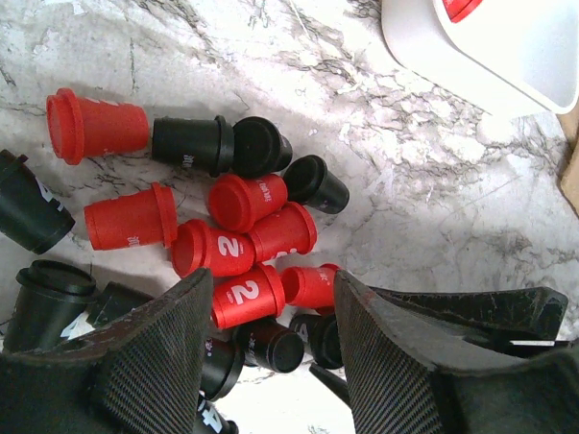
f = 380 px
Operator: Which direction should the black coffee capsule located at column 9, row 198 be nudged, right or left, to bring it sideways toward the red coffee capsule located at column 226, row 253 in the picture?
A: right
B: left
Robot: A
Operator: To guide a person at the camera from the red coffee capsule located at column 226, row 253 to the black coffee capsule located at column 9, row 198, do I say go right or left?
A: right
B: left
Robot: B
